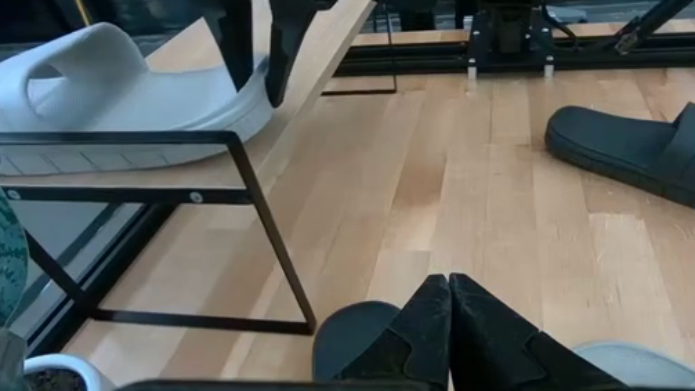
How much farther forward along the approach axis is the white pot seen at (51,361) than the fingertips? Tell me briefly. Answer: Roughly 4.9 inches.
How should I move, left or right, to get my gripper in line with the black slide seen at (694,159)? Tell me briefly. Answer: I'm going with right.
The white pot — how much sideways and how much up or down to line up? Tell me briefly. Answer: About 8.8 inches left and 4.6 inches down.
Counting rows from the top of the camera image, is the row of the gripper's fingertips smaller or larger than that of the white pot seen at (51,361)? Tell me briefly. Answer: The row number is smaller for the gripper's fingertips.
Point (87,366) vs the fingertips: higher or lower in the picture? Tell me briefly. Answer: In the picture, point (87,366) appears lower than the fingertips.
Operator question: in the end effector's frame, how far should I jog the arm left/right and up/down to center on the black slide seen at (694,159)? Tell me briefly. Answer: Shift 9.4 inches right and 1.1 inches down.
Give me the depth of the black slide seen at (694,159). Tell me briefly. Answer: 15.2 inches from the camera.
